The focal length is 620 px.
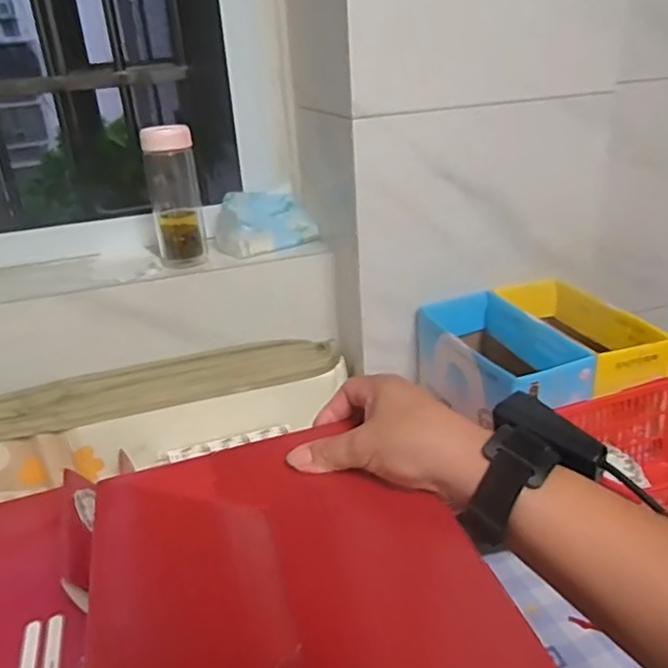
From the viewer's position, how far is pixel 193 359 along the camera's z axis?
861mm

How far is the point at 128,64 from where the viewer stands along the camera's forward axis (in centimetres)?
112.8

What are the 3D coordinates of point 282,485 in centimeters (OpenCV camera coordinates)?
(-3.3, 9.6, 39.3)

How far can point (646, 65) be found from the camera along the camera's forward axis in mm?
1021

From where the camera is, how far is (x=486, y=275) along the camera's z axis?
89.0 centimetres

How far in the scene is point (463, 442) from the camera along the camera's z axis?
1.144ft

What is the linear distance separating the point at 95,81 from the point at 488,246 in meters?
0.768

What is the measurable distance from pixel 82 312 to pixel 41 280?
7.3 centimetres

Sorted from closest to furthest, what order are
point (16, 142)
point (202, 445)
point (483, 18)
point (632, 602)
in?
1. point (632, 602)
2. point (483, 18)
3. point (202, 445)
4. point (16, 142)

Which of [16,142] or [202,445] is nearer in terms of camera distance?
[202,445]

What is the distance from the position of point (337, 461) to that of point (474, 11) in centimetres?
58.3

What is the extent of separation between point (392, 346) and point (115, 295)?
15.23 inches

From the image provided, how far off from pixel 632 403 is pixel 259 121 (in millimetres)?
640

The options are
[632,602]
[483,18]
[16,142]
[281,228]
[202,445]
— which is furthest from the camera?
[16,142]

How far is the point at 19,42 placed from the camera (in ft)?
3.483

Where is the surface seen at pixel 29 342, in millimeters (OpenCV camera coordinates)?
(-409, 12, 833)

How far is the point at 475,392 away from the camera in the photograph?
2.442ft

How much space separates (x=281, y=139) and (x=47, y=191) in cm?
46.6

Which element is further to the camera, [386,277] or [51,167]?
[51,167]

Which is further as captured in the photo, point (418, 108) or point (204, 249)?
point (204, 249)

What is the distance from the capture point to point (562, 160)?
34.08 inches

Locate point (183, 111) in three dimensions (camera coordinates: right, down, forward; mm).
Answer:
(-281, -414, 1159)

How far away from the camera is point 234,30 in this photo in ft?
2.823
